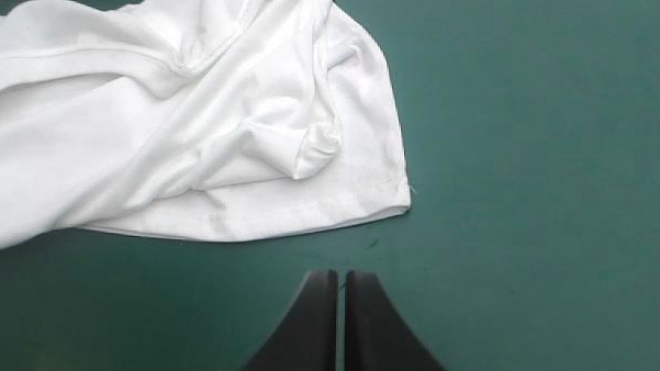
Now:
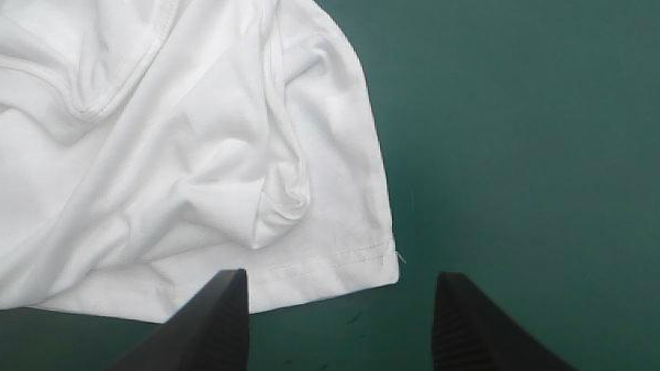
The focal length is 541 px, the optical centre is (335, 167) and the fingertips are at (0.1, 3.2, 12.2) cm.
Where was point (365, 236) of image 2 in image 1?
[383, 174]
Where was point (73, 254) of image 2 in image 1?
[147, 178]
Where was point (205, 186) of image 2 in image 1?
[262, 125]
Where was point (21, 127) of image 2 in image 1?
[128, 88]
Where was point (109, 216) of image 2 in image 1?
[182, 151]
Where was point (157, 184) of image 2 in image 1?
[224, 128]
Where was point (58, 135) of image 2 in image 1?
[157, 90]
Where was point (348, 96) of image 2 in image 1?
[374, 77]
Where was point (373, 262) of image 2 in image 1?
[390, 191]
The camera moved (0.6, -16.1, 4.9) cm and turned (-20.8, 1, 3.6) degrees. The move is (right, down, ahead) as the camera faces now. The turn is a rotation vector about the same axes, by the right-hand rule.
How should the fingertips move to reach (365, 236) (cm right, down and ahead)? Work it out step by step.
In image 1: (383, 174)
Lens distortion: small
Without the rotation = (383, 174) rotated by (20.8, -1, -3.6) degrees = (370, -33)
Shift in y = -33 - 236 = -269 px
Pixels from centre = -33 - 167 = -200 px
Depth = (focal length * move down - pixels from centre * move ahead) / shift = (541 * (-16.1) - (-200) * 4.9) / (-269) = (-8710.1 - (-980)) / (-269) = -7730.1 / (-269) = 28.7 cm
Right of the camera = (x - centre x) * depth / focal length = (365 - 335) * 28.7 / 541 = 1.6 cm
Down from the camera = (y - centre y) * depth / focal length = (236 - 167) * 28.7 / 541 = 3.7 cm
Offset = (right, down, depth) - fingertips = (1.6, 3.7, 28.7) - (0.1, 3.2, 12.2) = (1.5, 0.5, 16.5) cm
Would closing now pinch that exact spot? no
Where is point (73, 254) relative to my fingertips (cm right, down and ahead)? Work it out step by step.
In image 1: (147, 178)
Lens distortion: small
Without the rotation = (147, 178) rotated by (20.8, -1, -3.6) degrees = (120, -13)
Shift in y = -13 - 254 = -267 px
Pixels from centre = -13 - 167 = -180 px
Depth = (focal length * move down - pixels from centre * move ahead) / shift = (541 * (-16.1) - (-180) * 4.9) / (-267) = (-8710.1 - (-882)) / (-267) = -7828.1 / (-267) = 29.3 cm
Right of the camera = (x - centre x) * depth / focal length = (73 - 335) * 29.3 / 541 = -14.2 cm
Down from the camera = (y - centre y) * depth / focal length = (254 - 167) * 29.3 / 541 = 4.7 cm
Offset = (right, down, depth) - fingertips = (-14.2, 4.7, 29.3) - (0.1, 3.2, 12.2) = (-14.3, 1.5, 17.1) cm
Would closing now pinch that exact spot? no
